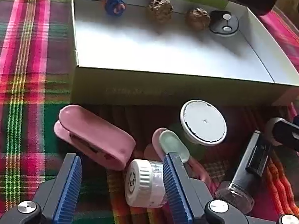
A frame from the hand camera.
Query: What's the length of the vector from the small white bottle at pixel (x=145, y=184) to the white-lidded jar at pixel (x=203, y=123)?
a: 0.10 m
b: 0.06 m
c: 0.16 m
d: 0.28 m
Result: b
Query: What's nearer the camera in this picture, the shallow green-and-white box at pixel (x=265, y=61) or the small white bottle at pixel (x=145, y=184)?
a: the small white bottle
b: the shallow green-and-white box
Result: a
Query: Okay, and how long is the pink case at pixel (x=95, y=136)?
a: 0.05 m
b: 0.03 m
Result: a
